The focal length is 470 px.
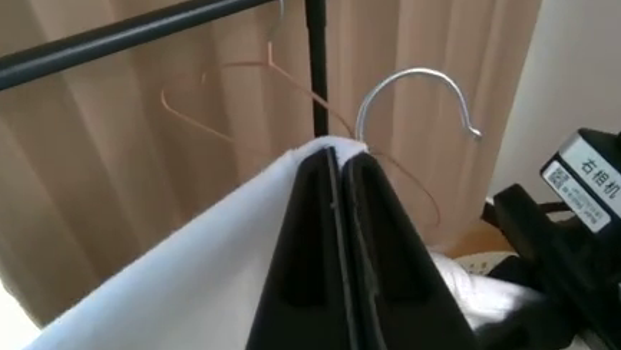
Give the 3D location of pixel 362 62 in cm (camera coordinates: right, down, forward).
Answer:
(7.6, -16.6, 69.8)

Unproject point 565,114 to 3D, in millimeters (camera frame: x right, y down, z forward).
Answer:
(555, -132, 1028)

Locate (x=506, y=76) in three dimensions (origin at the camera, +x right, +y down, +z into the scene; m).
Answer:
(0.416, -0.208, 1.002)

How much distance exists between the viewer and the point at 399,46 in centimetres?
73.7

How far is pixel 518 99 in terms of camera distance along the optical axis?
1080 mm

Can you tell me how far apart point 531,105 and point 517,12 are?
24.4cm

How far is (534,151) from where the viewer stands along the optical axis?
3.676 feet

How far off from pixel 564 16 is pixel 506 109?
22.3 centimetres

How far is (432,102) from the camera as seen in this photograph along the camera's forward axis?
2.898 ft

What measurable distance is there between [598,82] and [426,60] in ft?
1.330

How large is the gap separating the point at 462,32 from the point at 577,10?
0.267 m

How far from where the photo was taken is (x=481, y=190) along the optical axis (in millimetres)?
1257

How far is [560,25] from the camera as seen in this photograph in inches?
36.98

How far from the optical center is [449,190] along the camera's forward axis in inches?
44.89

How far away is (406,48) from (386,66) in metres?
0.046

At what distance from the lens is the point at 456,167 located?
1.088m

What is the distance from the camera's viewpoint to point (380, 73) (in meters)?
0.741

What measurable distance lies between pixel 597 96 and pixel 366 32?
58.3 centimetres
